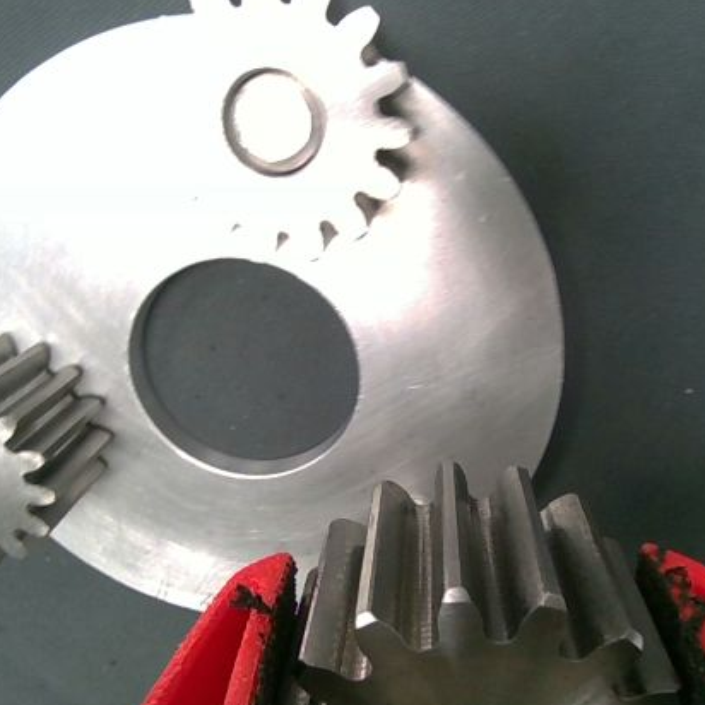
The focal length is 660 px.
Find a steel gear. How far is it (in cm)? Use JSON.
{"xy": [303, 81], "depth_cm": 9.8}
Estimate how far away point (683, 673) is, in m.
0.077
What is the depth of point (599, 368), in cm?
15.0
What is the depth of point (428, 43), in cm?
12.4
